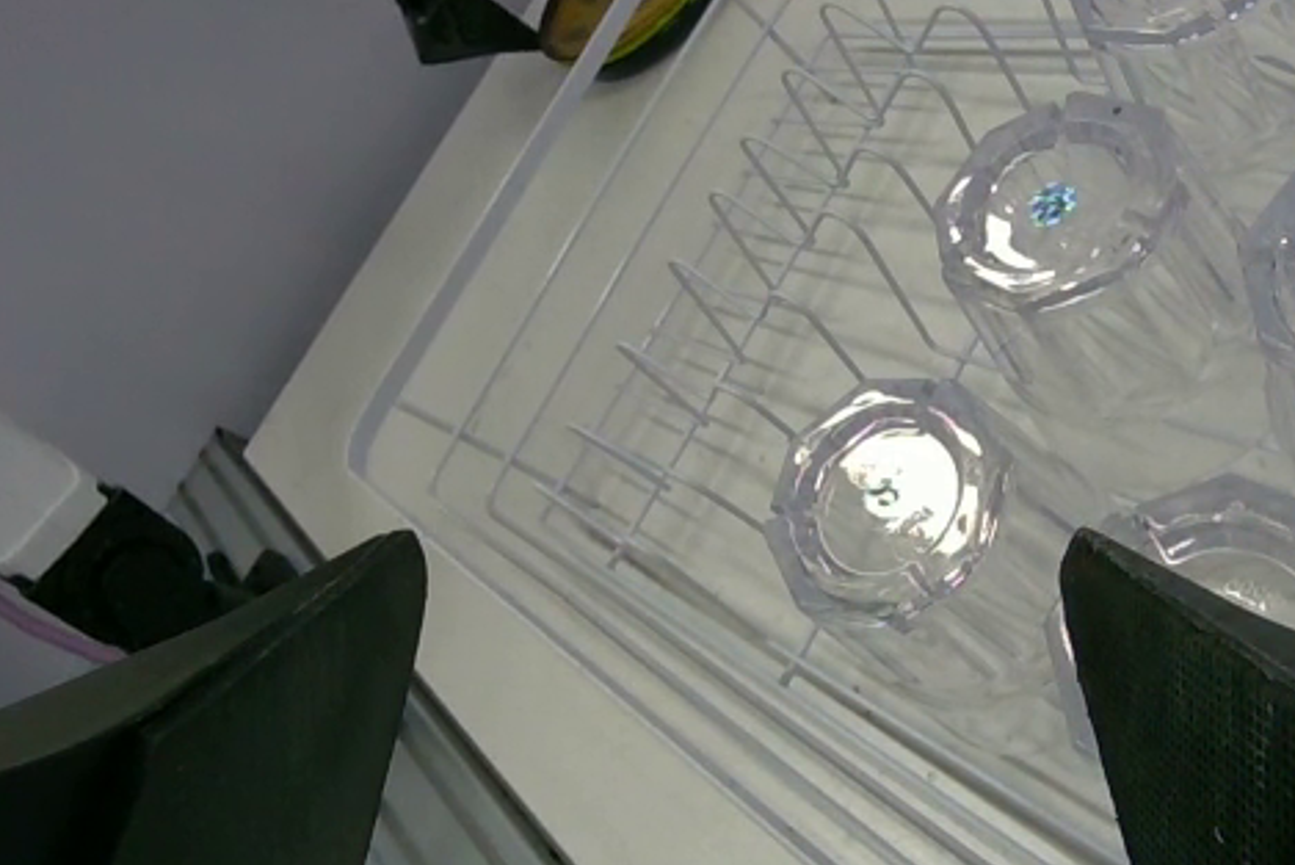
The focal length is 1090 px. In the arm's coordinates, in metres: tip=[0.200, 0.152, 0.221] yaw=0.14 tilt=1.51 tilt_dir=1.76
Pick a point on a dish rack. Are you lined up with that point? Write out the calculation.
Dish rack: pixel (592, 407)
Going straight down, the gripper lands at: (1234, 813)
Offset right in the picture ≈ -0.256 m
Offset up in the picture ≈ 0.233 m
Picture right, in the arm's axes = (cos(yaw), sin(yaw)) = (cos(0.14), sin(0.14)) = (0.990, 0.140)
Picture up, in the arm's axes = (-sin(yaw), cos(yaw)) = (-0.140, 0.990)
Move = offset right × picture right + offset up × picture up = -0.256 × (0.990, 0.140) + 0.233 × (-0.140, 0.990) = (-0.286, 0.195) m
Target = tip + move = (0.200, 0.152) + (-0.286, 0.195) = (-0.086, 0.347) m
Distance to move = √((-0.286)² + 0.195²) = 0.346 m
Lined up (within 0.02 m)? 0.346 ≥ 0.02, so no
